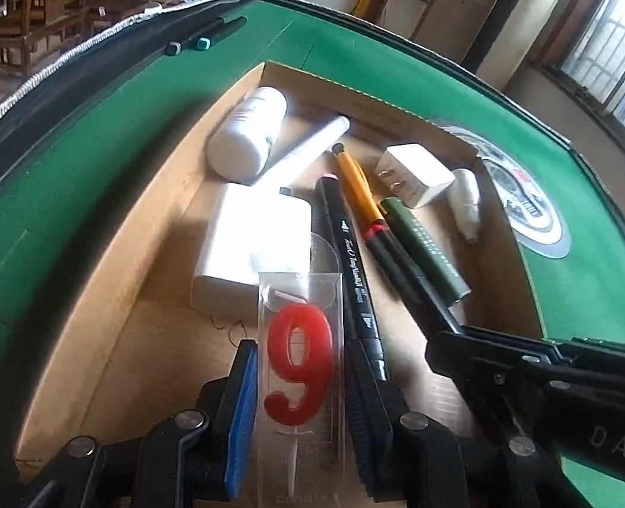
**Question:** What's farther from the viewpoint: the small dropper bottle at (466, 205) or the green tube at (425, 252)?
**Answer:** small dropper bottle

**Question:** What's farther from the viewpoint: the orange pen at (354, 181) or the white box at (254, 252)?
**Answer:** orange pen

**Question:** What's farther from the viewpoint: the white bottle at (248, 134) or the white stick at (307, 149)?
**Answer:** white stick

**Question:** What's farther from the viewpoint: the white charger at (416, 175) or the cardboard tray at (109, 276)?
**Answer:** white charger

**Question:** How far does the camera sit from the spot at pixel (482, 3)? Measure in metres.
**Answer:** 1.728

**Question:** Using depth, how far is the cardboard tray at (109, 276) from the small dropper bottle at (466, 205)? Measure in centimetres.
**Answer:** 23.8

